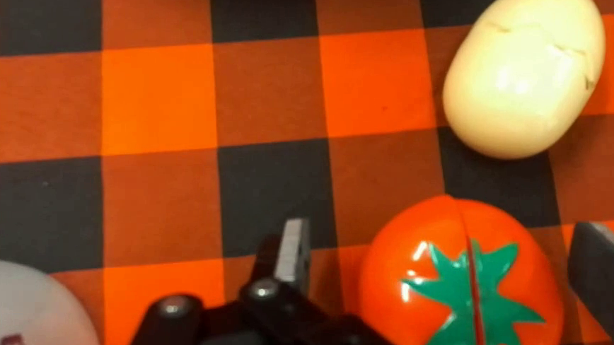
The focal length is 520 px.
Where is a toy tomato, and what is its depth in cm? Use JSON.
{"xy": [458, 284], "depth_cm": 13.7}
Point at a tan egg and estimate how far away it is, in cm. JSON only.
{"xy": [524, 72], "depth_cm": 15.5}
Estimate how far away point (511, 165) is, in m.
0.190
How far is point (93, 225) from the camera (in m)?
0.182
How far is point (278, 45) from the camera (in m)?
0.196
